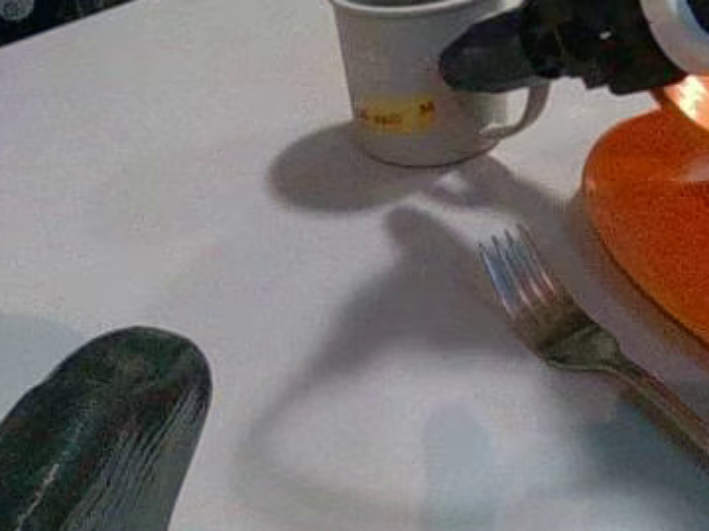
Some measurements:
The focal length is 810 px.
Input: What's the distance from my viewpoint to point (483, 183)? No need to be exact. Don't use digits.
Output: thirty-five centimetres
Input: In this picture, how far from the camera is point (546, 508)? No need to be exact. Don't use digits.
Output: twenty-two centimetres
Input: Which sits closer to the camera, point (258, 429) or point (388, 235), in this frame?
Output: point (258, 429)
Input: What's the front-to-back distance from point (142, 524) to point (520, 451), relative to the camera? No need to be exact. Don't use digits.
Output: fifteen centimetres
Input: How far is point (493, 42) from me, looking through this camera? No need to be exact. Don't use digits.
Output: thirty-one centimetres
Input: If I drew a straight line from point (142, 524) to point (388, 235), how long would it be? No need to be exact. Don't use digits.
Output: twenty-five centimetres
Input: Please estimate how far point (258, 429) lies from point (546, 508). No need to be exact. Don't use digits.
Output: nine centimetres
